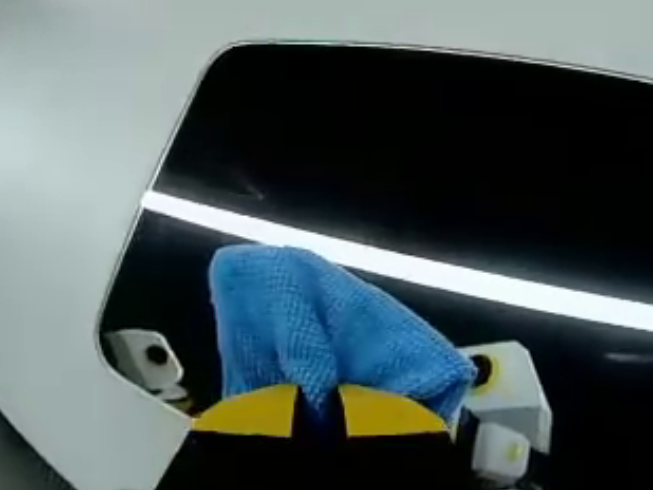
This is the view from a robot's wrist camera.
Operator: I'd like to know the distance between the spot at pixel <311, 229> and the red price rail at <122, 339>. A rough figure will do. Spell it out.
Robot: not in this picture
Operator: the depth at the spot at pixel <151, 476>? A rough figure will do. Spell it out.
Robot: one hundred forty-nine millimetres
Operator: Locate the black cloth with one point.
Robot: not in the image
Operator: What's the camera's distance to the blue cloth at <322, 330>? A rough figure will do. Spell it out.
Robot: one hundred eighteen millimetres
